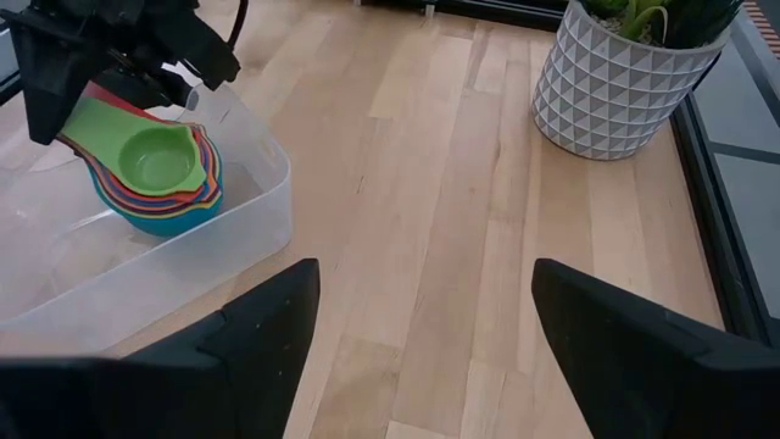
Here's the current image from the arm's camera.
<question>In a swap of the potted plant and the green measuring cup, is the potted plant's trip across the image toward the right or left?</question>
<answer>left</answer>
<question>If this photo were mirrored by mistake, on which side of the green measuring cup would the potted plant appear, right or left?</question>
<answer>left</answer>
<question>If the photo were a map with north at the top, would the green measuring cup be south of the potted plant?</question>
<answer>yes</answer>
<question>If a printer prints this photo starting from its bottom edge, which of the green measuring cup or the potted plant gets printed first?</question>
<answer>the green measuring cup</answer>
